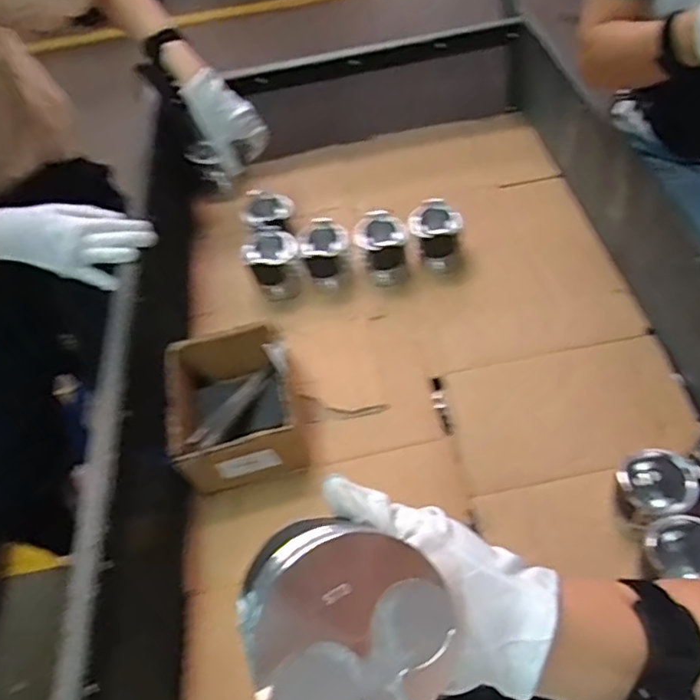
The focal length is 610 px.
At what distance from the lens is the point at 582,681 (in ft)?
0.939

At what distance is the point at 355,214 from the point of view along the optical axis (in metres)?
1.163

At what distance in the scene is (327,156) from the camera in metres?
1.374

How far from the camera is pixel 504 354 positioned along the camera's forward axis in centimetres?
93.6

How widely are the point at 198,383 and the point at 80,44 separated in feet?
1.893

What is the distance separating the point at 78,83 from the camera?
3.569ft

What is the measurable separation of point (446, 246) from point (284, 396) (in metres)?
0.391

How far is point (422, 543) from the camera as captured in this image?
282 millimetres

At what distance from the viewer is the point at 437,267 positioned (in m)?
1.039

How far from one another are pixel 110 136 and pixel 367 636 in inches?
43.77

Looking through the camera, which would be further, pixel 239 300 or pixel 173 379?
pixel 239 300

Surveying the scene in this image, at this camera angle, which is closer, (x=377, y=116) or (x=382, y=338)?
(x=382, y=338)

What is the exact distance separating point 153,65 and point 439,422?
736 millimetres

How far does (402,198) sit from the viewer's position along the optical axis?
125.9 cm

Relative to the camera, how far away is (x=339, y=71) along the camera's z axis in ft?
3.979

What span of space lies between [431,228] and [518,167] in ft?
1.015

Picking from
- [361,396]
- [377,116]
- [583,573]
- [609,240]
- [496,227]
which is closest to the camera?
[583,573]

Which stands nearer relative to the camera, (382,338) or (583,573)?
(583,573)

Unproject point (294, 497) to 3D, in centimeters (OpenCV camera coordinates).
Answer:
(-6.8, 19.3, 79.8)

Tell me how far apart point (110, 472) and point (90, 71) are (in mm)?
738

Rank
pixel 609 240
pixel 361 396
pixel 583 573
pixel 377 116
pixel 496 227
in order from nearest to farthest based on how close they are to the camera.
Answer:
1. pixel 583 573
2. pixel 361 396
3. pixel 609 240
4. pixel 496 227
5. pixel 377 116

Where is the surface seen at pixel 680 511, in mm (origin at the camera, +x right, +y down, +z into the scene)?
(361, 176, 610)

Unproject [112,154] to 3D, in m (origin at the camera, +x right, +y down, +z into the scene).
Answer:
(-0.409, -0.342, 1.162)
